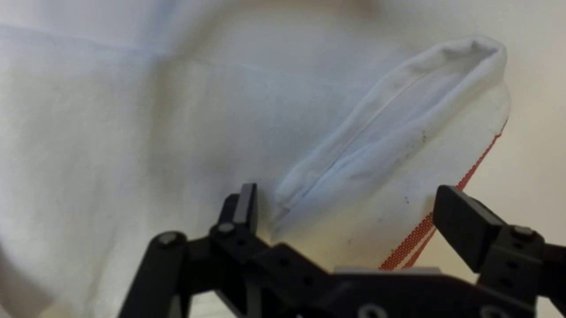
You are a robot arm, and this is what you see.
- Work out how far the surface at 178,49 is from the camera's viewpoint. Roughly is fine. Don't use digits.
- Thirteen centimetres.
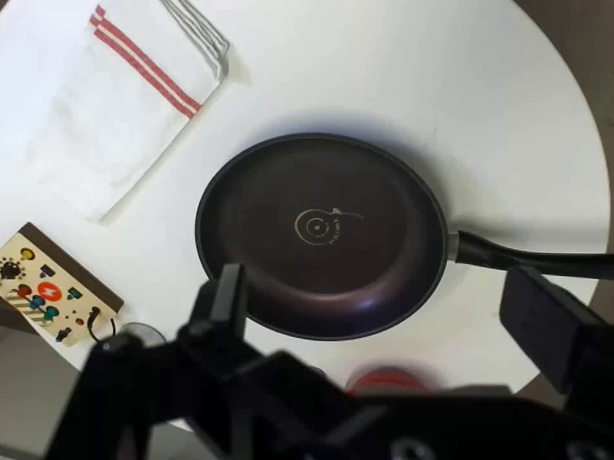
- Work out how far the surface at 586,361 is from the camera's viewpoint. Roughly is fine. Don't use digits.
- Ten centimetres.
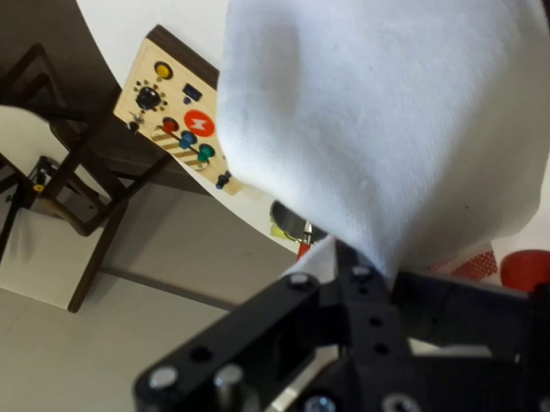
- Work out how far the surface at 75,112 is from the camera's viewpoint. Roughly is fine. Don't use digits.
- One hundred fifty centimetres.
